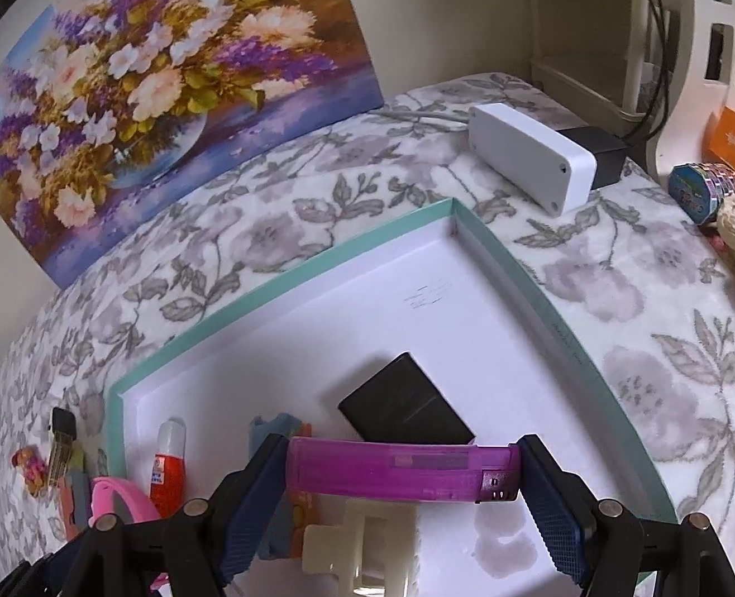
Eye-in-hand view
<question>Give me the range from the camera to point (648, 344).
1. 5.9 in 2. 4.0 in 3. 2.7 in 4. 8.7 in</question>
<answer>1</answer>
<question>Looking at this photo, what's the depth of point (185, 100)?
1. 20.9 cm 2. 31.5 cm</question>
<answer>2</answer>
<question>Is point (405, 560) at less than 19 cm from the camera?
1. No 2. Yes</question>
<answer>2</answer>
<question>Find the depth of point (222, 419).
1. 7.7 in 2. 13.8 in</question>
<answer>1</answer>
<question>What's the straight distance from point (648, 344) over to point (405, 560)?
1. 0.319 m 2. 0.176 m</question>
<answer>2</answer>
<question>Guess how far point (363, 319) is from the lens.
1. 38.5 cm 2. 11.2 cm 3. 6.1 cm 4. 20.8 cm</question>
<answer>4</answer>
